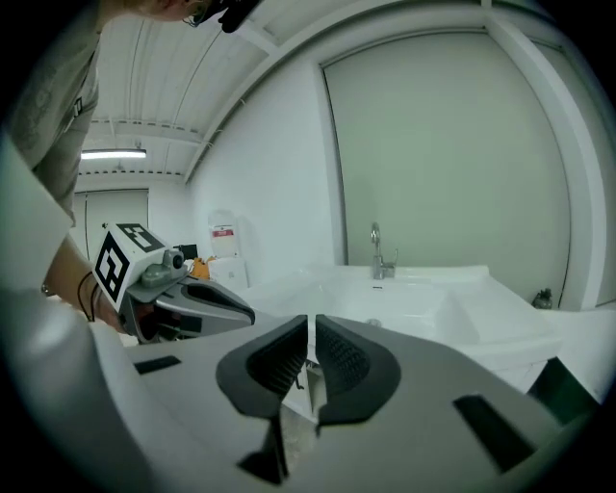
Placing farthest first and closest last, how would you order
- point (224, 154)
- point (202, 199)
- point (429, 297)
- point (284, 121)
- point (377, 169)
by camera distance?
point (202, 199) > point (224, 154) > point (284, 121) > point (377, 169) > point (429, 297)

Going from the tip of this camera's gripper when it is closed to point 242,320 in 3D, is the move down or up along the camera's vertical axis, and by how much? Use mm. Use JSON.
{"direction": "down", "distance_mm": 25}

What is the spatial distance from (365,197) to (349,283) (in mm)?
519

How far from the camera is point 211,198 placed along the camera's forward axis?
2.00 metres

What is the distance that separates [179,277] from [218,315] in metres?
0.08

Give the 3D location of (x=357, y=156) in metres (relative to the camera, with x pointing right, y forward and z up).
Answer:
(0.310, 0.824, 0.562)

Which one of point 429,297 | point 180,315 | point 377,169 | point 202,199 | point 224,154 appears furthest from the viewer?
point 202,199

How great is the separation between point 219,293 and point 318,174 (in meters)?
0.83

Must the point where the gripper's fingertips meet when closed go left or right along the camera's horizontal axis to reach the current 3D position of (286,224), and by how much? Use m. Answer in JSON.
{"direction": "left", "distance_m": 0.156}

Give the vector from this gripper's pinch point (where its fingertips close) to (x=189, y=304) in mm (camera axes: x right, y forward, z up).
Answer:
(-110, 6, -6)

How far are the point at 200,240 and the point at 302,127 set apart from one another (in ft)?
9.62

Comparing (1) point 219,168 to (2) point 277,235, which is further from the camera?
(1) point 219,168

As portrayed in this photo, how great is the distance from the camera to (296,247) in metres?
0.99

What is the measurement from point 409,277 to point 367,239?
34.9 centimetres

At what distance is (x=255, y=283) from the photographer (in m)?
1.37

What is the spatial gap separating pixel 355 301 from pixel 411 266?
0.40 m

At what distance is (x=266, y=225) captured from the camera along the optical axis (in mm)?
1174

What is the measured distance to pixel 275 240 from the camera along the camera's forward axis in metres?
1.11

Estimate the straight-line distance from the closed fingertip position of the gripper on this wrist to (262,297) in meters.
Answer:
0.51

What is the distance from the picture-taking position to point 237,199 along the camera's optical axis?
1.45 meters

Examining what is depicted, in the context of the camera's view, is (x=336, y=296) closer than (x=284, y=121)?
Yes

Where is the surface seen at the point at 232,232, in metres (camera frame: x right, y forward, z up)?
(-0.763, 1.352, 0.117)

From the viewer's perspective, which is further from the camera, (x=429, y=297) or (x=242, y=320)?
(x=429, y=297)

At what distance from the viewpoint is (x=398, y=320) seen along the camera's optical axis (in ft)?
1.61

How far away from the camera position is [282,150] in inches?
38.79

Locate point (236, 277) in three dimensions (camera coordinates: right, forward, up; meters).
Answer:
(-0.724, 1.344, -0.334)

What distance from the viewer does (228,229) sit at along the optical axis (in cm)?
130.9
